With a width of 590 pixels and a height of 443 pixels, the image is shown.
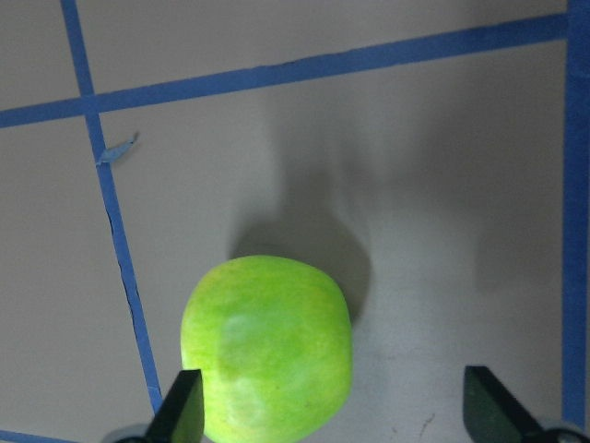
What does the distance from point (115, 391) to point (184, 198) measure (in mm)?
160

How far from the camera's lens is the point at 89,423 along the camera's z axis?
321 millimetres

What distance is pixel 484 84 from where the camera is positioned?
0.601ft

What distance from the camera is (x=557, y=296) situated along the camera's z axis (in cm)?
20.2

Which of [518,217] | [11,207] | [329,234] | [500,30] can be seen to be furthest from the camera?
[11,207]

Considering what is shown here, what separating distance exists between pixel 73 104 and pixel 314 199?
14.8 centimetres

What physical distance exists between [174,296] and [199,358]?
93mm

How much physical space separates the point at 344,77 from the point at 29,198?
0.695ft

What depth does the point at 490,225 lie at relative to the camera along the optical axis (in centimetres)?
20.1

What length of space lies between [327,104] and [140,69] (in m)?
0.10

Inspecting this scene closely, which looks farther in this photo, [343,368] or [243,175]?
[243,175]

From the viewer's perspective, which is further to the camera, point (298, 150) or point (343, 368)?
point (298, 150)

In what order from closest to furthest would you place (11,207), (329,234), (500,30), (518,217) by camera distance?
1. (500,30)
2. (518,217)
3. (329,234)
4. (11,207)

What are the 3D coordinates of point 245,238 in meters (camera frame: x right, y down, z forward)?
(-0.031, 0.010, 0.238)

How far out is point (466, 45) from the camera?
0.593 ft

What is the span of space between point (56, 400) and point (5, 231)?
135 millimetres

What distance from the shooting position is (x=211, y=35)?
0.686 feet

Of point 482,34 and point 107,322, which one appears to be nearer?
point 482,34

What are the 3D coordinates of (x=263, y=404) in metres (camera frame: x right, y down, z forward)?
(-0.016, 0.074, 0.173)

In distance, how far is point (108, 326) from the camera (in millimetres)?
286

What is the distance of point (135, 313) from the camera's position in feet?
0.90

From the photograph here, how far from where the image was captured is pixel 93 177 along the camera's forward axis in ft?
0.83

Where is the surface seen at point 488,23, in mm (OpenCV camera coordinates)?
(76, -81, 176)
